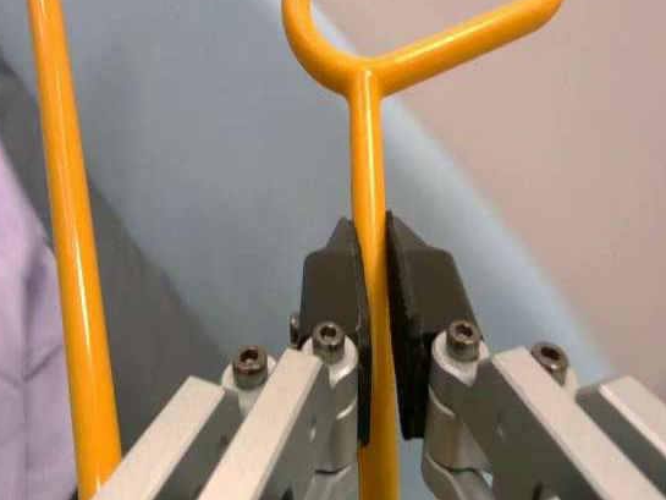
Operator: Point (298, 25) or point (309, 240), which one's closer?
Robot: point (298, 25)
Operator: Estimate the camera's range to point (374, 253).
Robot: 13.1 cm
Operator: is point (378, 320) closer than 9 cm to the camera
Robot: no
